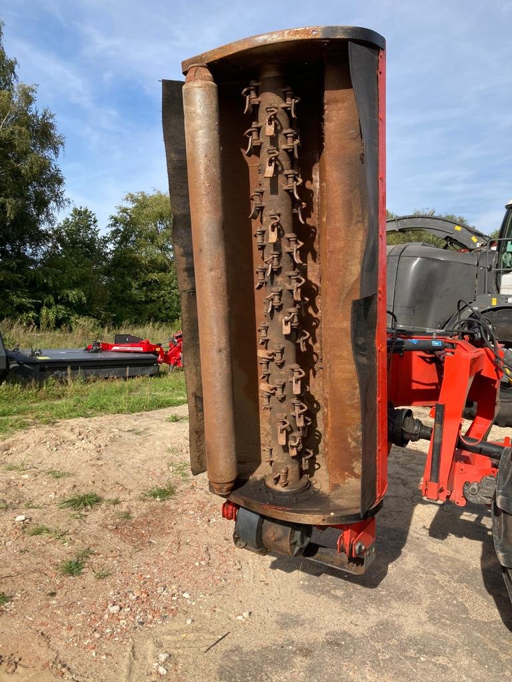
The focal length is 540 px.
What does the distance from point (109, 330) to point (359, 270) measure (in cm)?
1820

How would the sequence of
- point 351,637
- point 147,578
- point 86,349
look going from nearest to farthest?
point 351,637
point 147,578
point 86,349

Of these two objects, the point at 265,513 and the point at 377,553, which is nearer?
the point at 265,513

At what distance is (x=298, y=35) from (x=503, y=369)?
248 cm

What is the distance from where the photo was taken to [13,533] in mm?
4082

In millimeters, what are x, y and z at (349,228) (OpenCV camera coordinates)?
(431, -524, 2482)

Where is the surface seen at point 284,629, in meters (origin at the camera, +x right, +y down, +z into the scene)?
(0.16, 1.62, 3.01)

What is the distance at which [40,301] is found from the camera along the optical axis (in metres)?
19.2

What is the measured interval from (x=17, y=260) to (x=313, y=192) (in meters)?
19.2

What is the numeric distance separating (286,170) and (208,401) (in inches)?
46.0

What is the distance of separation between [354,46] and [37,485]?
14.9 feet

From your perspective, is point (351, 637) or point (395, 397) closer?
point (351, 637)

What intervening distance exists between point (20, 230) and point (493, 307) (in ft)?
56.1

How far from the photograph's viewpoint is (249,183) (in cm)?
285

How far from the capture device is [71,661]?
2.74 metres

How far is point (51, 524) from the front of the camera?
169 inches

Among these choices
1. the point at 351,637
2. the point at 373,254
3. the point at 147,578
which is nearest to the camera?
the point at 373,254

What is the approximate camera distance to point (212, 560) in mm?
3816

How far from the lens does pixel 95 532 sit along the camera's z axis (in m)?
4.21

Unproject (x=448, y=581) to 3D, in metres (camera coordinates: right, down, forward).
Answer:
(1.28, 1.60, 3.57)

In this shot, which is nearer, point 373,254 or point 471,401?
point 373,254

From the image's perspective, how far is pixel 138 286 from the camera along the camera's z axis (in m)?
25.0

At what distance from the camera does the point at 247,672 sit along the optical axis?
2.65m
